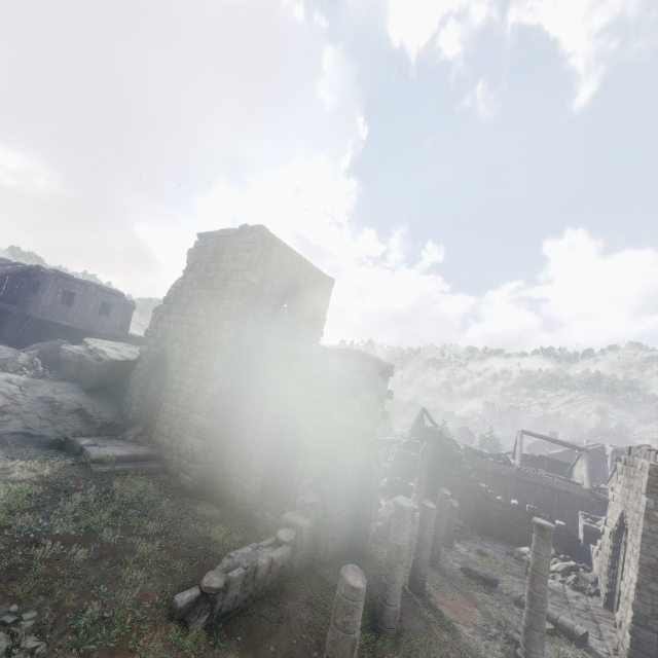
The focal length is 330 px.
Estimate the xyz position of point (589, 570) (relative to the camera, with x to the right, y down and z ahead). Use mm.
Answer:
(13393, 12389, 16906)

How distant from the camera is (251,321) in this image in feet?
44.4

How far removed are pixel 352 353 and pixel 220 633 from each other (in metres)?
7.45

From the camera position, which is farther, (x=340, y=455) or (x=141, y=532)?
(x=340, y=455)

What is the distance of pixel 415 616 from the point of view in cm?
984

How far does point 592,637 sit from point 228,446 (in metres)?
14.9

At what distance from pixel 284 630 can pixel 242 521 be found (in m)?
4.18

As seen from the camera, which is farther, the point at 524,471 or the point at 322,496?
the point at 524,471

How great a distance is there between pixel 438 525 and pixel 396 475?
14.7 meters

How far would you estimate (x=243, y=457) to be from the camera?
40.1ft

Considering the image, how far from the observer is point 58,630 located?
5523 mm

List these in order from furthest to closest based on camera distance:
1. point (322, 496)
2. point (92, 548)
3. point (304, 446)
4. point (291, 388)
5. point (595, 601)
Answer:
point (595, 601) > point (291, 388) > point (304, 446) > point (322, 496) > point (92, 548)

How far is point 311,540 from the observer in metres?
9.81

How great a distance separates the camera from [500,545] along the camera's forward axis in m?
19.4

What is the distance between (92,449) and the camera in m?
11.5

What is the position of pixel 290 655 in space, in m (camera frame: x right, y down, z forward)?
(-0.81, 6.86, 6.91)

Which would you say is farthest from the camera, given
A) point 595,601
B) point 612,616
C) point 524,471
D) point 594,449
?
point 594,449

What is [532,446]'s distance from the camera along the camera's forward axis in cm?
5669

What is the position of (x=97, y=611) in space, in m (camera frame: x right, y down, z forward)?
(-4.23, 5.15, 6.00)

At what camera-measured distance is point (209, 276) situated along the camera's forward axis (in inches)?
570

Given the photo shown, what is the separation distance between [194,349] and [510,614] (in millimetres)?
15683

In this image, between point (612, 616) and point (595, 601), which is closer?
point (612, 616)

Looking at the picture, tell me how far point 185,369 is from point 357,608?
1055 cm
